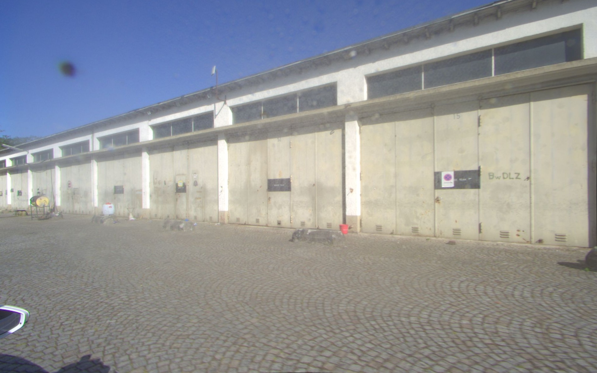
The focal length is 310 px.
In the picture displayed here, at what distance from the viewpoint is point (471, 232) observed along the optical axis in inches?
316

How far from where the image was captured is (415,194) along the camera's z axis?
8785mm

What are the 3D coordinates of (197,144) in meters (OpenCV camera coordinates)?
(-4.73, -2.15, 14.24)

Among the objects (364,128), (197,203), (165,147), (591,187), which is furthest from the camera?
(165,147)

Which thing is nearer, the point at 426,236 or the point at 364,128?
the point at 426,236

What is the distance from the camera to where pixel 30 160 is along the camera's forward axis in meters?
26.6

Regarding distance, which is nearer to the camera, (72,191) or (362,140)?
(362,140)

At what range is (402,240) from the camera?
8597mm

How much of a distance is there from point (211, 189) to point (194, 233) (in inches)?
137

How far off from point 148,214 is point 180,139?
4637mm

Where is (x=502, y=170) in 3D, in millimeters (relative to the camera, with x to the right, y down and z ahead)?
(5099, -529, 7647)

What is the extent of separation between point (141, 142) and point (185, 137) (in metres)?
3.39

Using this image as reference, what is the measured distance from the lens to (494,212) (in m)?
7.73

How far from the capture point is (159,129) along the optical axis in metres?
16.0

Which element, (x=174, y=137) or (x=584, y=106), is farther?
(x=174, y=137)

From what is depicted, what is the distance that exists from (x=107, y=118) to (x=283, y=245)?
52.2 ft

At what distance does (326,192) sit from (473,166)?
4.41 meters

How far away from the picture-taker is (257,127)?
12.0 meters

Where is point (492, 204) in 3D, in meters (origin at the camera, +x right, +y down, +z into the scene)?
(4.91, 0.30, 7.76)

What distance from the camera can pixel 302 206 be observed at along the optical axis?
10966mm

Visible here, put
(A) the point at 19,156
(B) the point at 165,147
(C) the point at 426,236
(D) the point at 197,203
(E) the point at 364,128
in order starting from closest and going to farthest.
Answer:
(C) the point at 426,236 < (E) the point at 364,128 < (D) the point at 197,203 < (B) the point at 165,147 < (A) the point at 19,156

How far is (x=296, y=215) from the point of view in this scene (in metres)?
11.1

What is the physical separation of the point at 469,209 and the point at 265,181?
7016 millimetres
